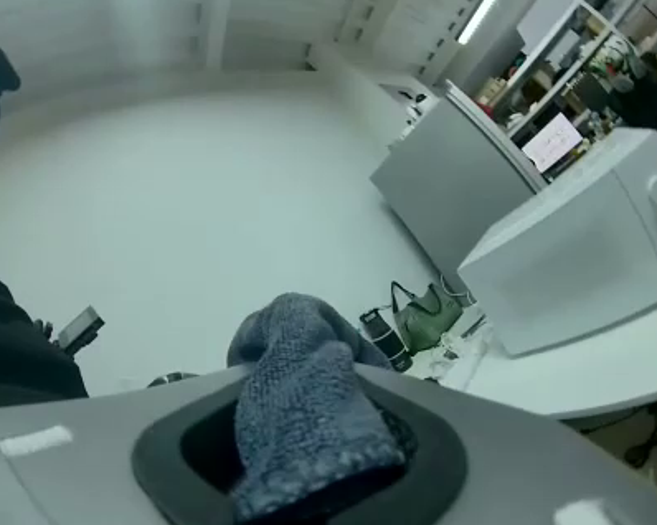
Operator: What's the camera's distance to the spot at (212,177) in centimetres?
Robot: About 96.0cm.
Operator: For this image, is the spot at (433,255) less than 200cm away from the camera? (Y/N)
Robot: Y.
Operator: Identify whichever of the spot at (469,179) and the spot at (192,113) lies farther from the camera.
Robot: The spot at (192,113).
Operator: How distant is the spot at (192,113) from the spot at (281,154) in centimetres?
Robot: About 54.5cm.
